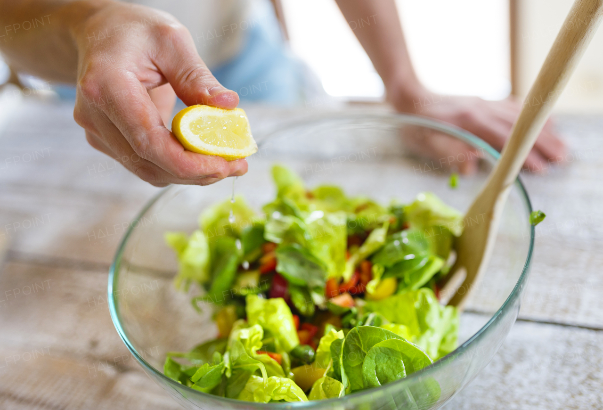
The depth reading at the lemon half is 413 millimeters.
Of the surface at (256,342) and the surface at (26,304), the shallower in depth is the surface at (256,342).
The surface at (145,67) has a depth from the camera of 439 millimeters.
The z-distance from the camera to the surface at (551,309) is 518 millimeters.
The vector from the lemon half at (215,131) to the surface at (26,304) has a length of 313 millimeters.
